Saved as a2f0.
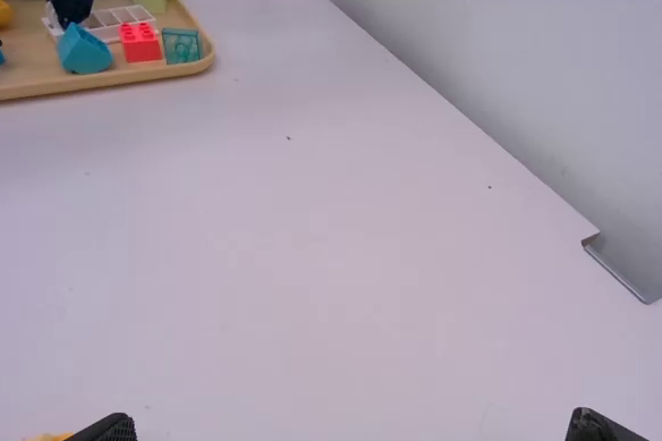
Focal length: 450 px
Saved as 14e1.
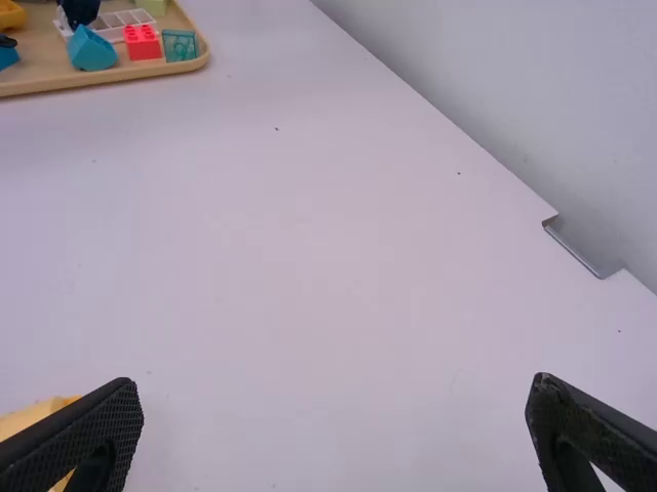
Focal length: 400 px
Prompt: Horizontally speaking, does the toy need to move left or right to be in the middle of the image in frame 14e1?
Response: right

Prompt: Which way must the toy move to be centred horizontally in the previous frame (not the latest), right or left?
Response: right

